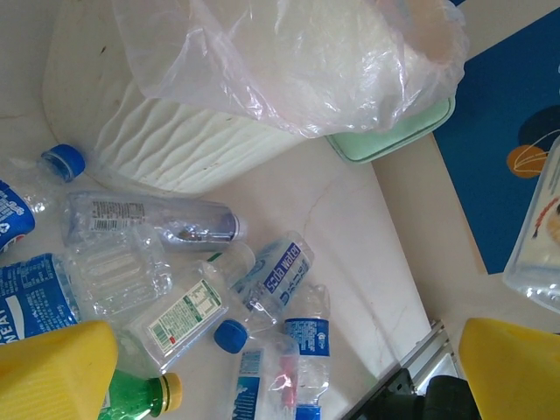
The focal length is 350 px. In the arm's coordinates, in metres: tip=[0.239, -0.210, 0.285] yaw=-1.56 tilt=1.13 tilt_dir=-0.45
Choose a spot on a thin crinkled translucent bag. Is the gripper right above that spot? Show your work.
Thin crinkled translucent bag: pixel (310, 67)
Going straight down, the gripper lands at: (50, 376)
Offset right in the image ≈ 0.019 m
Offset up in the image ≈ 0.125 m
Image right, in the arm's axes = (cos(yaw), sin(yaw)) = (cos(-1.56), sin(-1.56)) = (0.011, -1.000)
Image up, in the arm's axes = (-sin(yaw), cos(yaw)) = (1.000, 0.011)
Move = offset right × image right + offset up × image up = 0.019 × (0.011, -1.000) + 0.125 × (1.000, 0.011) = (0.125, -0.018) m
New position = tip + move = (0.239, -0.210) + (0.125, -0.018) = (0.364, -0.228) m
Distance to move = √(0.125² + (-0.018)²) = 0.126 m
Lined up (within 0.02 m)? 0.126 ≥ 0.02, so no
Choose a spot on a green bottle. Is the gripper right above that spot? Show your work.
Green bottle: pixel (133, 397)
Going straight down, the gripper lands at: (50, 376)
Offset right in the image ≈ 0.049 m
Offset up in the image ≈ -0.016 m
Image right, in the arm's axes = (cos(yaw), sin(yaw)) = (cos(-1.56), sin(-1.56)) = (0.011, -1.000)
Image up, in the arm's axes = (-sin(yaw), cos(yaw)) = (1.000, 0.011)
Move = offset right × image right + offset up × image up = 0.049 × (0.011, -1.000) + (-0.016) × (1.000, 0.011) = (-0.015, -0.049) m
New position = tip + move = (0.239, -0.210) + (-0.015, -0.049) = (0.224, -0.259) m
Distance to move = √((-0.015)² + (-0.049)²) = 0.051 m
Lined up (within 0.02 m)? 0.051 ≥ 0.02, so no
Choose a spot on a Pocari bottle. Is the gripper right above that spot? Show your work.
Pocari bottle: pixel (263, 293)
Going straight down, the gripper lands at: (50, 376)
Offset right in the image ≈ 0.169 m
Offset up in the image ≈ 0.083 m
Image right, in the arm's axes = (cos(yaw), sin(yaw)) = (cos(-1.56), sin(-1.56)) = (0.011, -1.000)
Image up, in the arm's axes = (-sin(yaw), cos(yaw)) = (1.000, 0.011)
Move = offset right × image right + offset up × image up = 0.169 × (0.011, -1.000) + 0.083 × (1.000, 0.011) = (0.085, -0.168) m
New position = tip + move = (0.239, -0.210) + (0.085, -0.168) = (0.324, -0.378) m
Distance to move = √(0.085² + (-0.168)²) = 0.188 m
Lined up (within 0.02 m)? 0.188 ≥ 0.02, so no
